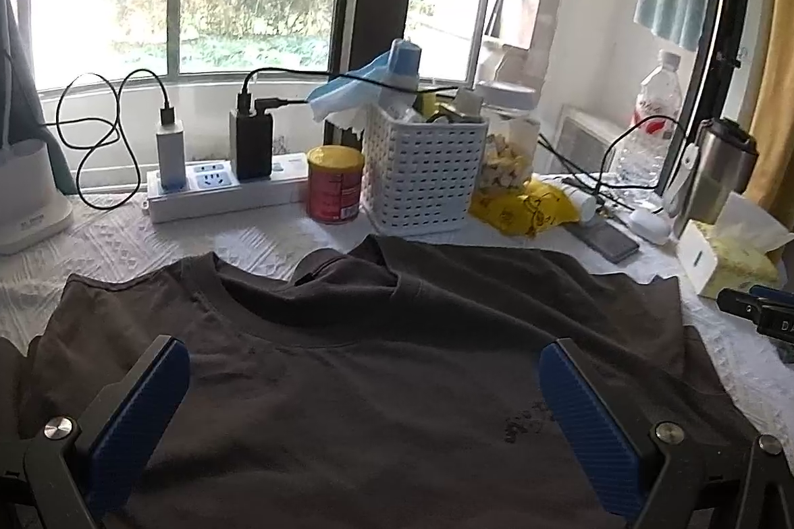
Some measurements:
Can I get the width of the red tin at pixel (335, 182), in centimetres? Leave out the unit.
5.0
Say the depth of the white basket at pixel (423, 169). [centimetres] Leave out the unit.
36.5
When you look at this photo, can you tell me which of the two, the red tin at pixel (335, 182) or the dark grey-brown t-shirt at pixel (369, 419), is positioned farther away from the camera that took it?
red tin
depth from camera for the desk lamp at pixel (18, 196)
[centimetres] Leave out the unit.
30.5
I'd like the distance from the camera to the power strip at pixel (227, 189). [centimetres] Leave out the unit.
39.1
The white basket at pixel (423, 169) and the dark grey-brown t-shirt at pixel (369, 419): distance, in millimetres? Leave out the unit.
221
